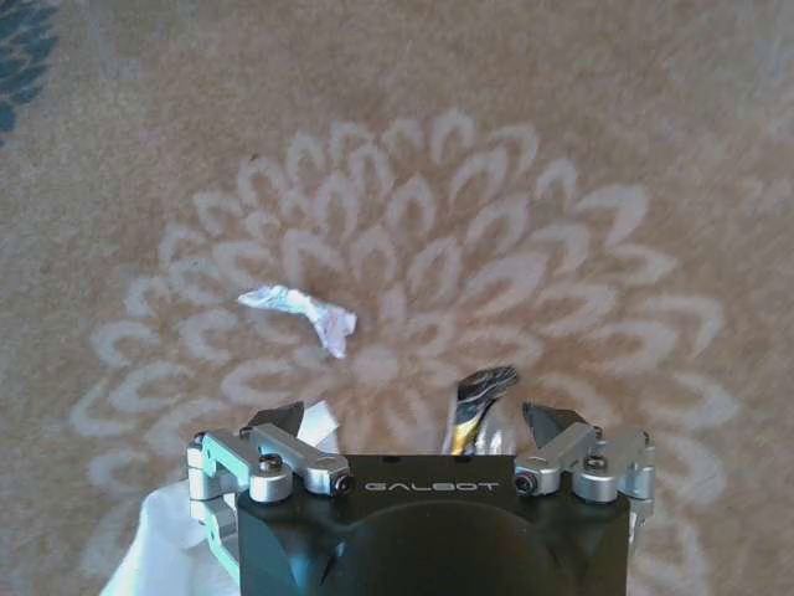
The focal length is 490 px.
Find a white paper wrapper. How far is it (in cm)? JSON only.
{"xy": [335, 323], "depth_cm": 34.9}
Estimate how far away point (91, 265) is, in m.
0.41
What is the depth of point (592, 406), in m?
0.31
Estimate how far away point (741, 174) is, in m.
0.35
